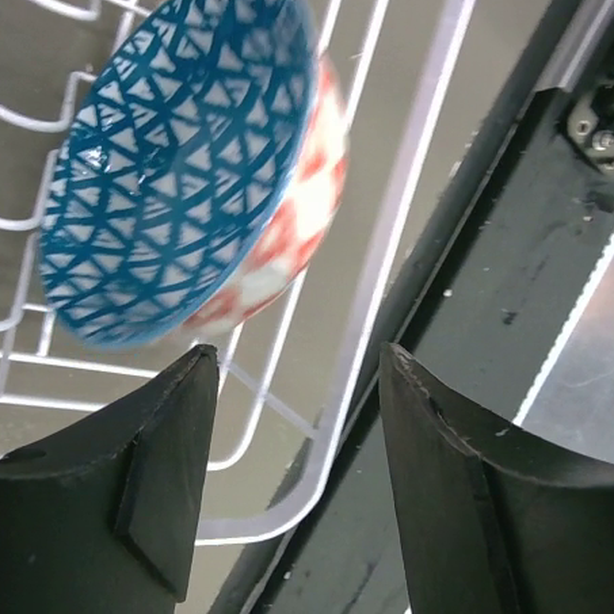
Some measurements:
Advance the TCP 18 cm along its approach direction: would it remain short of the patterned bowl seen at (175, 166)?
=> nope
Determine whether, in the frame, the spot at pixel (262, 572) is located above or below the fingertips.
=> below
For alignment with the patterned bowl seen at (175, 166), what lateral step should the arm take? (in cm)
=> left 4.5 cm
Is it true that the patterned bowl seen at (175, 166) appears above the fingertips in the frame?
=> yep
